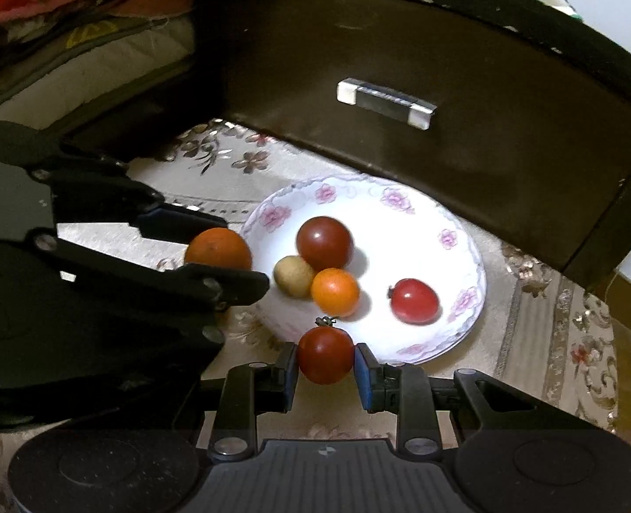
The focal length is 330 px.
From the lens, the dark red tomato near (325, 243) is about 0.218 m away.
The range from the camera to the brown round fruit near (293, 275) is 0.213 m.
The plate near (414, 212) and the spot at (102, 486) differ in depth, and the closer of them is the spot at (102, 486).
